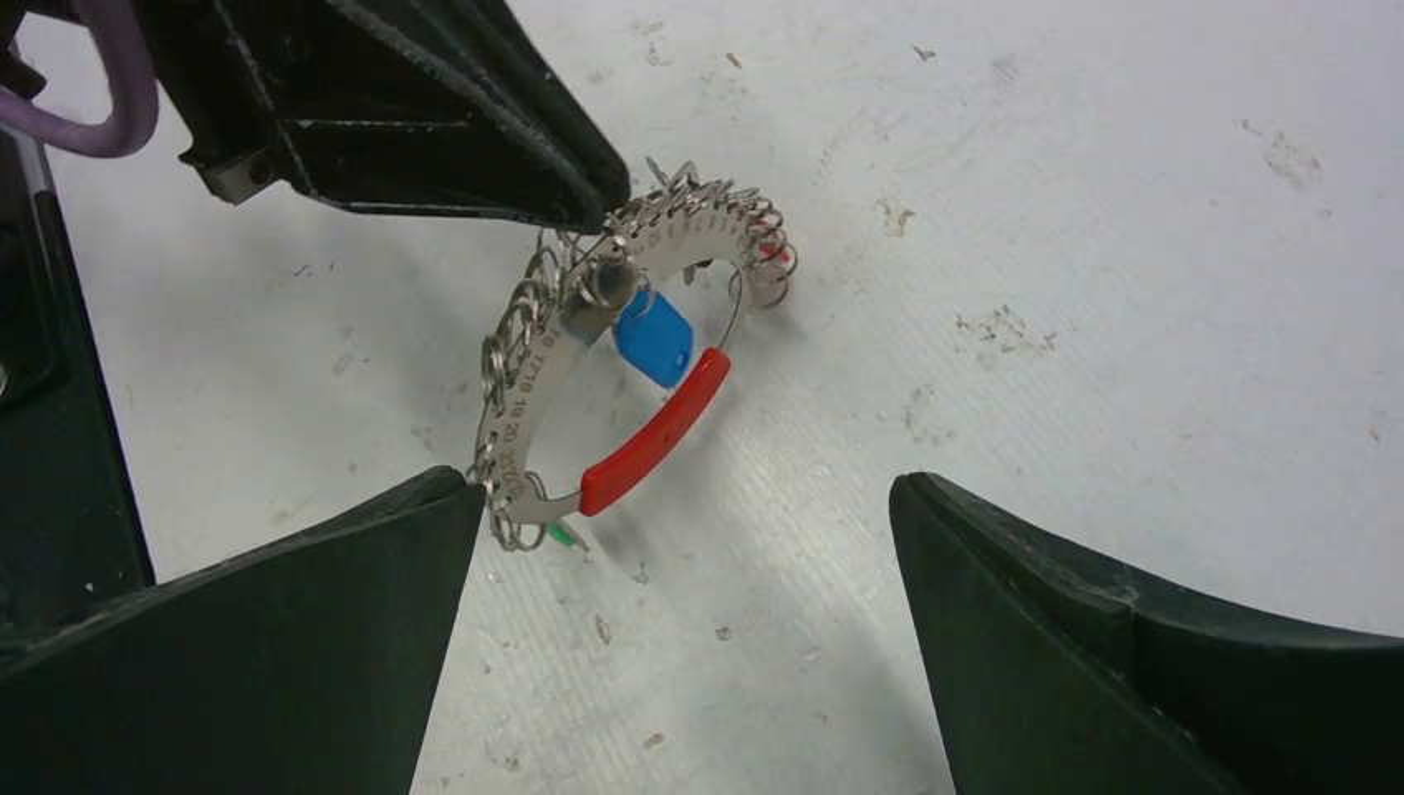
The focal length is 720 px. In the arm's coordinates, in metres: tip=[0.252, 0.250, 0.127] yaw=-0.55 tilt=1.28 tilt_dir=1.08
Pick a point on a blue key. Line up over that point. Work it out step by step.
Blue key: pixel (651, 332)
Going straight down, the gripper lands at: (743, 580)
Error right in the picture ~ -0.017 m
Error up in the picture ~ 0.056 m
Picture right, in the arm's axes = (cos(yaw), sin(yaw)) = (cos(-0.55), sin(-0.55)) = (0.853, -0.523)
Picture up, in the arm's axes = (-sin(yaw), cos(yaw)) = (0.523, 0.853)
Move = error right * picture right + error up * picture up = -0.017 * (0.853, -0.523) + 0.056 * (0.523, 0.853) = (0.015, 0.057) m
Goal = tip + move = (0.252, 0.250) + (0.015, 0.057) = (0.267, 0.307) m
Distance to move = sqrt(0.015**2 + 0.057**2) = 0.059 m
Lined up before the move (within 0.02 m)? 0.059 >= 0.02, so no
